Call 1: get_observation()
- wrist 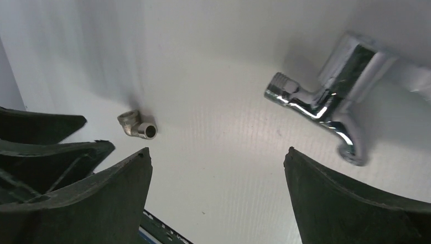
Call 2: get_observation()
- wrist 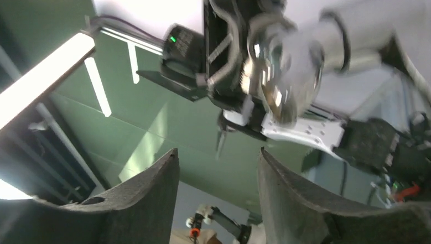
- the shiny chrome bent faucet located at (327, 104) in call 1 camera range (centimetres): 13.7
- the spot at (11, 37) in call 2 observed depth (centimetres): 152.2
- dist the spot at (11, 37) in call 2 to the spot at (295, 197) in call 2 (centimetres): 202.6
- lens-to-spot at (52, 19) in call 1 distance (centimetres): 36.2
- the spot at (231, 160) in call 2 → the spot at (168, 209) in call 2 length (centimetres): 166.1
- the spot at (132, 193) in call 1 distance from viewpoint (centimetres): 11.5
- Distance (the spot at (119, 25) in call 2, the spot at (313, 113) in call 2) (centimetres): 72.3
